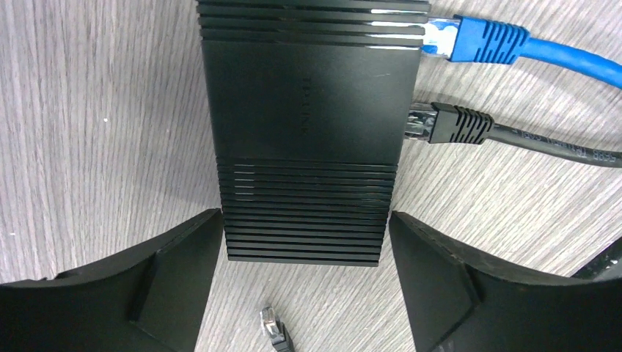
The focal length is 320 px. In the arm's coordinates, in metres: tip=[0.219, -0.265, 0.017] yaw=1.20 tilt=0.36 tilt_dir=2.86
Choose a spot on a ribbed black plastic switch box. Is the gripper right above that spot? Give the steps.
Ribbed black plastic switch box: pixel (312, 61)
Going straight down, the gripper lands at: (304, 215)
Error right in the picture ≈ 0.004 m
Error up in the picture ≈ 0.073 m
Picture right, in the arm's axes = (cos(yaw), sin(yaw)) = (cos(1.20), sin(1.20)) = (0.362, 0.932)
Picture up, in the arm's axes = (-sin(yaw), cos(yaw)) = (-0.932, 0.362)
Move = error right × picture right + error up × picture up = 0.004 × (0.362, 0.932) + 0.073 × (-0.932, 0.362) = (-0.067, 0.030) m
Goal = tip + move = (0.219, -0.265) + (-0.067, 0.030) = (0.152, -0.235) m
Distance to move = √((-0.067)² + 0.030²) = 0.073 m
Lined up (within 0.02 m)? 0.073 ≥ 0.02, so no
